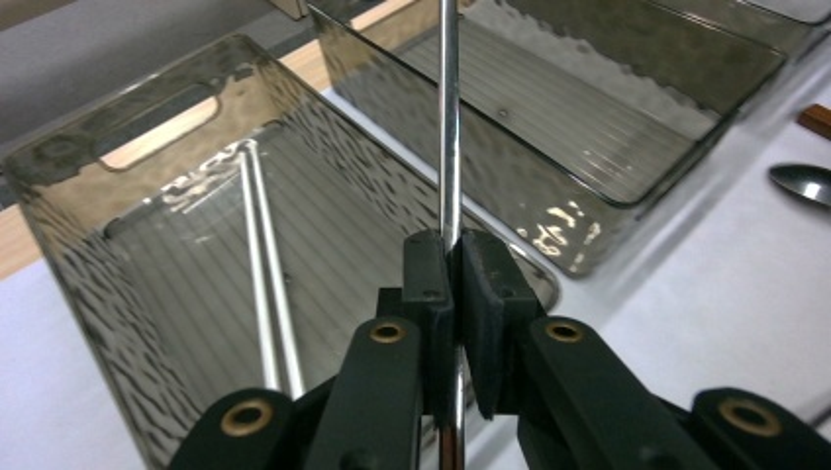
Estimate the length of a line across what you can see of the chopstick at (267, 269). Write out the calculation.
True size: about 1.9 cm
Edges: (251, 272), (282, 267)
Size in the image = sqrt((282 - 251)^2 + (272 - 267)^2) = 31 px
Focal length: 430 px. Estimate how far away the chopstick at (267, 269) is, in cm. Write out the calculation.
Distance from the camera = focal length * true size / size in the image = 430 * 1.9 / 31 = 26.4 cm
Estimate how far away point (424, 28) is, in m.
0.390
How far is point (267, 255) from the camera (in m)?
0.271
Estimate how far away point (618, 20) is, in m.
0.289
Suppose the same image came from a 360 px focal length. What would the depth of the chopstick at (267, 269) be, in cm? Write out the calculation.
Distance from the camera = focal length * true size / size in the image = 360 * 1.9 / 31 = 22.1 cm
